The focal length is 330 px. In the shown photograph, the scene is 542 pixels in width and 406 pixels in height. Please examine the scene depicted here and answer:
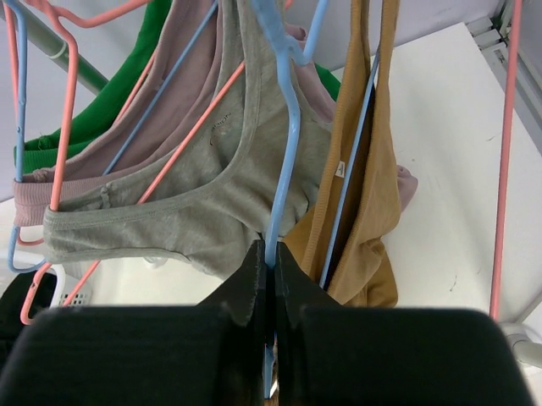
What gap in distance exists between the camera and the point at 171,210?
0.29m

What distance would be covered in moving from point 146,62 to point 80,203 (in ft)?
0.50

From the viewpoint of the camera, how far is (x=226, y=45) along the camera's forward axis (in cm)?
24.7

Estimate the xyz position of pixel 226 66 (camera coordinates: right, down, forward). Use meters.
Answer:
(-0.038, -0.111, 0.261)

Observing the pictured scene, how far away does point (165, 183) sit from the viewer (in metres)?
0.28

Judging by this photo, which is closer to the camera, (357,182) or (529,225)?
(357,182)

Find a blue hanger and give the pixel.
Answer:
(290, 144)

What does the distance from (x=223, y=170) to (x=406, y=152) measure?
1.084 ft

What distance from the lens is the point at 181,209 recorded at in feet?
0.98

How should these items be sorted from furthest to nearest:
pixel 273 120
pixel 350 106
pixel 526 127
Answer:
pixel 526 127 > pixel 273 120 > pixel 350 106

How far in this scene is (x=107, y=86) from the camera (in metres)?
0.30

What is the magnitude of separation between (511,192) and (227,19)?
0.45 m

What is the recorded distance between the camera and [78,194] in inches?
8.90

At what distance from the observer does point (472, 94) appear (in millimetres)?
516

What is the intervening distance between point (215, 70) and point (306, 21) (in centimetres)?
25.9

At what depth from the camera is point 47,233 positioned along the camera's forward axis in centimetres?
21.5

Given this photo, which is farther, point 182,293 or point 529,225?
point 182,293

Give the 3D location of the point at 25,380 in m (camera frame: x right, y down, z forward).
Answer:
(-0.023, 0.016, 0.030)
